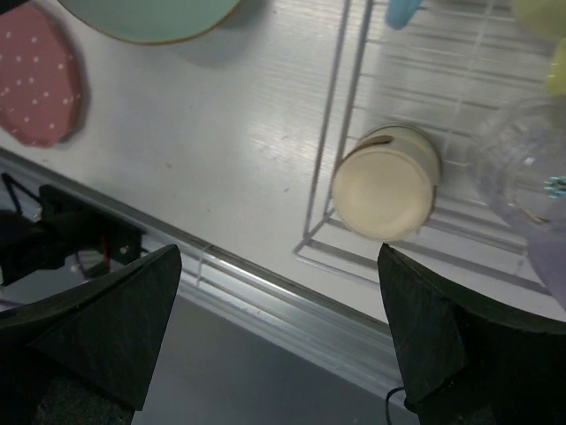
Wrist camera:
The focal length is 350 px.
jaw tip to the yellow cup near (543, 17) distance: 21 centimetres.
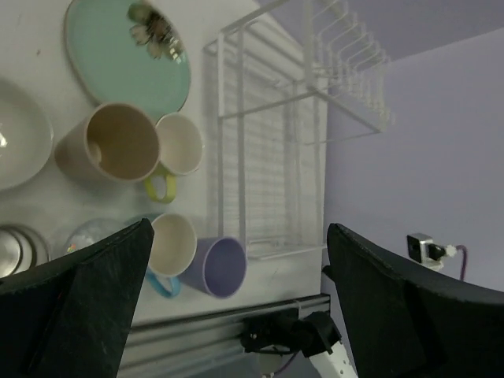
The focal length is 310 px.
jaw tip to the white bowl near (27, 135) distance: 35 centimetres.
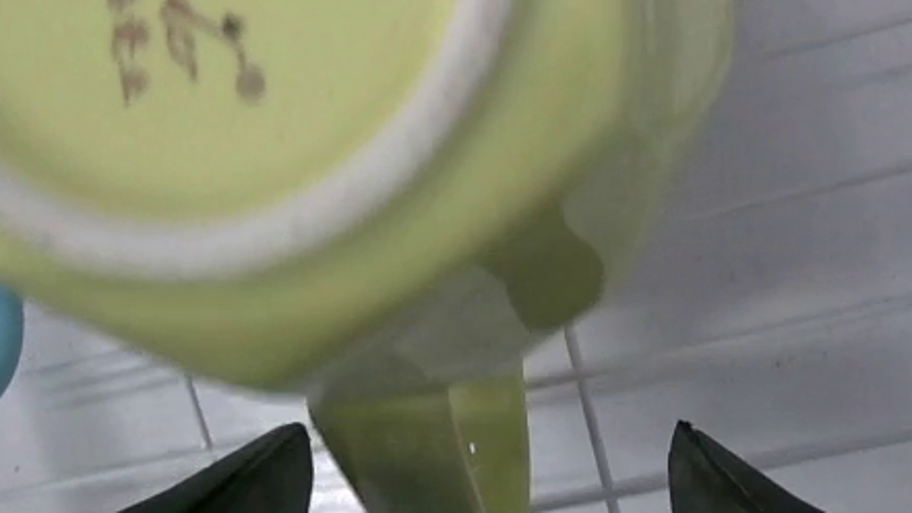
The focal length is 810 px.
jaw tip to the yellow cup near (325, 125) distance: 10 centimetres.
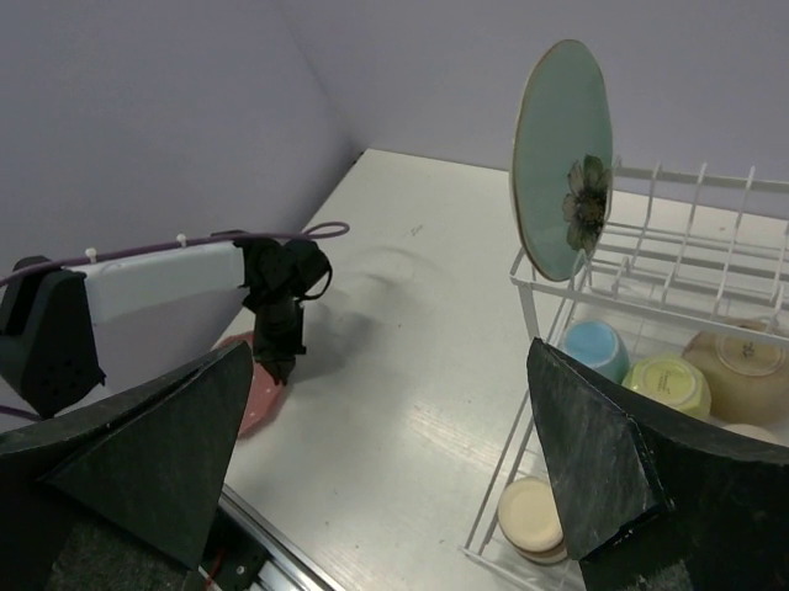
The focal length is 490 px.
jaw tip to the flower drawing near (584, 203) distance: 39 centimetres.
